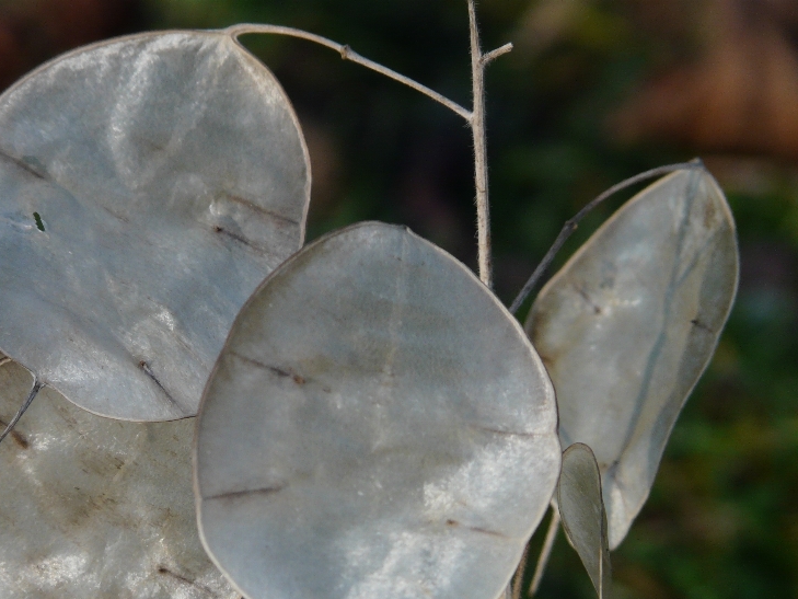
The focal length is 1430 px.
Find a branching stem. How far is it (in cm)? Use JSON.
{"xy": [353, 58], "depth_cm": 14.1}
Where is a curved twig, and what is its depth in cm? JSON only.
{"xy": [580, 218], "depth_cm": 14.4}
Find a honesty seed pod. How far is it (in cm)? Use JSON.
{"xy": [376, 442], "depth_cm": 12.8}
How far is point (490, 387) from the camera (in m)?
0.128
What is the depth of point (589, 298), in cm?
15.7
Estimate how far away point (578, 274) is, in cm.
15.8
